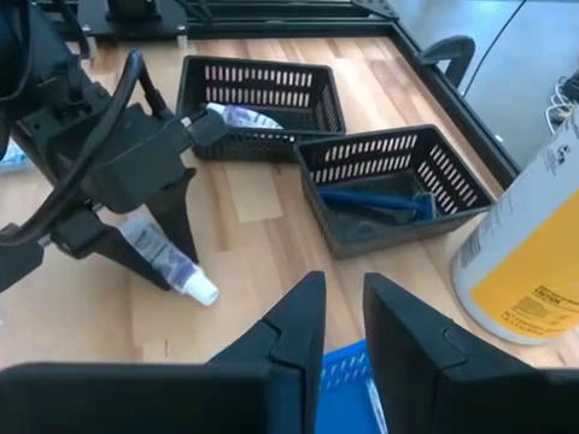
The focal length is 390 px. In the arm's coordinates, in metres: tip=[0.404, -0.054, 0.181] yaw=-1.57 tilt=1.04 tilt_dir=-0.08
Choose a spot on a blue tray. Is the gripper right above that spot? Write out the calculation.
Blue tray: pixel (348, 416)
Where the gripper would land: (287, 427)
Offset right in the image ≈ 0.041 m
Offset up in the image ≈ 0.008 m
Image right, in the arm's axes = (cos(yaw), sin(yaw)) = (cos(-1.57), sin(-1.57)) = (0.001, -1.000)
Image up, in the arm's axes = (-sin(yaw), cos(yaw)) = (1.000, 0.001)
Move = offset right × image right + offset up × image up = 0.041 × (0.001, -1.000) + 0.008 × (1.000, 0.001) = (0.008, -0.041) m
Target = tip + move = (0.404, -0.054) + (0.008, -0.041) = (0.412, -0.095) m
Distance to move = √(0.008² + (-0.041)²) = 0.042 m
Lined up (within 0.02 m)? 0.042 ≥ 0.02, so no
